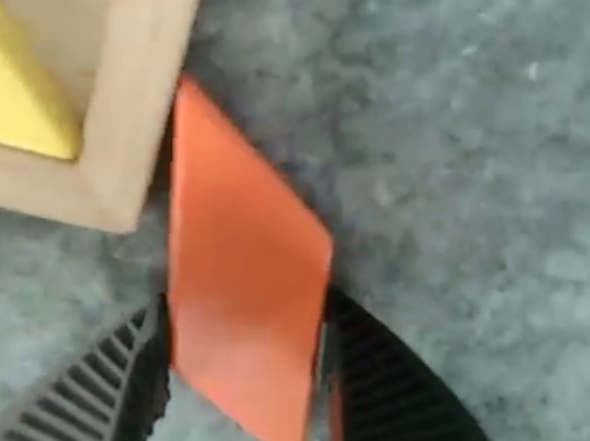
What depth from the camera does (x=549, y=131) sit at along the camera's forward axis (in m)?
0.109

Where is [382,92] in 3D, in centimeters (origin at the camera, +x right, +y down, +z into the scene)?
(1.3, -1.9, 10.4)

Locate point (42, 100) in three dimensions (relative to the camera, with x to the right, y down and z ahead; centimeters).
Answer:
(-3.5, -1.7, 9.1)

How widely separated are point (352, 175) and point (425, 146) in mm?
12

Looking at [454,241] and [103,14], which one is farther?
[454,241]

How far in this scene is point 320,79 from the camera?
0.101 metres

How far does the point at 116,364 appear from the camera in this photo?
0.341 ft

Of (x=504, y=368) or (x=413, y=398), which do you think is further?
(x=504, y=368)

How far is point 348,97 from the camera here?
0.103m

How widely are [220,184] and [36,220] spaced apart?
0.031 metres

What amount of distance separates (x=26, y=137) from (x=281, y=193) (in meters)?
0.038

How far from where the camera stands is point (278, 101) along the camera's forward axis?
0.335ft

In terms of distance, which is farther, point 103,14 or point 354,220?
point 354,220

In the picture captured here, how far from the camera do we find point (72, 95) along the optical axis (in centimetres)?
9.6

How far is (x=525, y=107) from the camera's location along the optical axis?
0.107m

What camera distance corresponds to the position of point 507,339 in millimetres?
126

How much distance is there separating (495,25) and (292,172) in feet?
0.120

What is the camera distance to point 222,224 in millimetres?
102

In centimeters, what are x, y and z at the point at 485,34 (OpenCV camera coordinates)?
(2.8, -2.7, 10.2)

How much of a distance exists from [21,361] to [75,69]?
54mm
